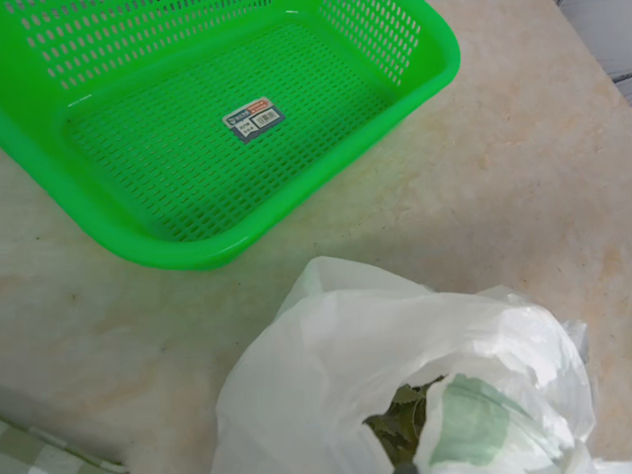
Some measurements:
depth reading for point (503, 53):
21.5 inches
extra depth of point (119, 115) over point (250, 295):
2.3 inches
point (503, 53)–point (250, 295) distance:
19.7 inches
